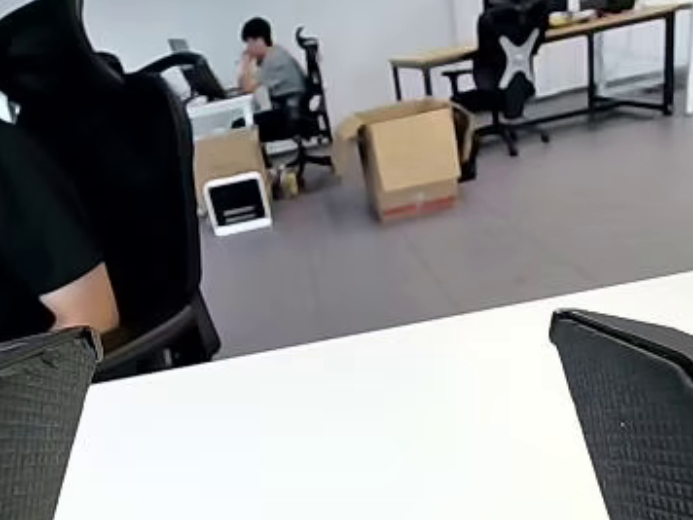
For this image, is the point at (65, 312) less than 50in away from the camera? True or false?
True
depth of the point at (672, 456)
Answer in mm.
It's about 73mm away.
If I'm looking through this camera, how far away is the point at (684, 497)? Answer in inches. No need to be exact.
The point at (684, 497) sits about 3in away.
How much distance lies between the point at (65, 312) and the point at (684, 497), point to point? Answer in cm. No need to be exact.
My estimate is 82cm.
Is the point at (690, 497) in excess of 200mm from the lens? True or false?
False
